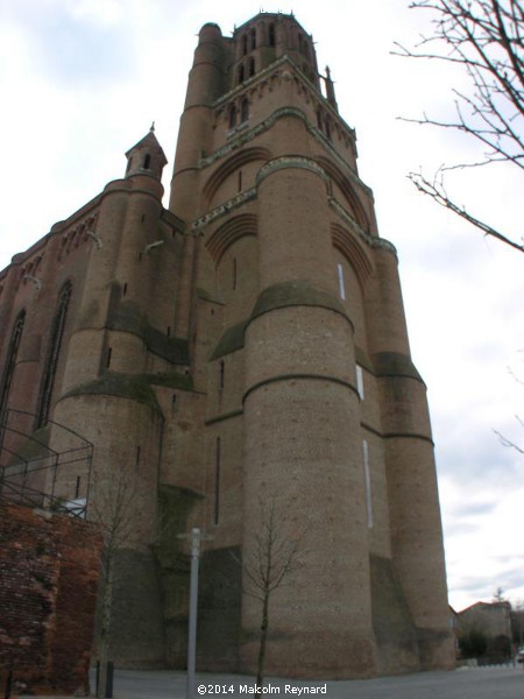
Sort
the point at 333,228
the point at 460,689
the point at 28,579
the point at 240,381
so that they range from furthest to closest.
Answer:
the point at 333,228
the point at 240,381
the point at 460,689
the point at 28,579

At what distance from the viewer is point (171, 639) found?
53.4 feet

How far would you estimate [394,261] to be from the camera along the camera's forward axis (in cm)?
2720

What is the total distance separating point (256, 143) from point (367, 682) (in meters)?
21.3

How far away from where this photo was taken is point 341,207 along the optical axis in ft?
83.9

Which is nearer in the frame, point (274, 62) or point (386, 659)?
point (386, 659)

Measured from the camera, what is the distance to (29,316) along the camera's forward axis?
2677cm

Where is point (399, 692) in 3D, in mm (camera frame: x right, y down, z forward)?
(2556, 6352, 11039)

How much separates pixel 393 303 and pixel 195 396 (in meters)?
9.66

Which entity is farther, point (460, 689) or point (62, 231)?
point (62, 231)

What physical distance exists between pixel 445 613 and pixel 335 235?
14.6 meters

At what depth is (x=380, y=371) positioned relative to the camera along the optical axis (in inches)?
907

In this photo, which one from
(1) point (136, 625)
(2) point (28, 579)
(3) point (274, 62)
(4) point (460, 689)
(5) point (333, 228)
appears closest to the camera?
(2) point (28, 579)

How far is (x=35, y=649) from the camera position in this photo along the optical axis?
8164 millimetres

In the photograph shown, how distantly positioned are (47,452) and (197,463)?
4.96 metres

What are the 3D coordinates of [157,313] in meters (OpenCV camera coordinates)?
(-4.03, -1.37, 23.05)

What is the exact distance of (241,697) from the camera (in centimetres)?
1077

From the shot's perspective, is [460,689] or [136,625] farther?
[136,625]

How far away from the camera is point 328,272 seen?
19.8 metres

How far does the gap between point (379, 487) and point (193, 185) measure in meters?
16.8

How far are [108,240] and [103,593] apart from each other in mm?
13108

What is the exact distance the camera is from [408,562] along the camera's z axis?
1944 centimetres

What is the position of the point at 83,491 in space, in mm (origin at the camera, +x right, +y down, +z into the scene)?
(-5010, 3965, 16703)
